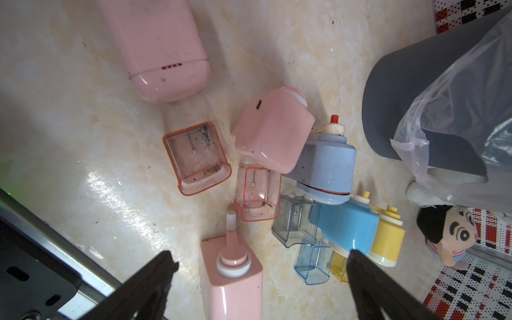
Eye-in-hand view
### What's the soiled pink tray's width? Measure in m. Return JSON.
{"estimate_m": 0.059}

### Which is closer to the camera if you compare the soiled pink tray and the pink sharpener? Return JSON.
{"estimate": "pink sharpener"}

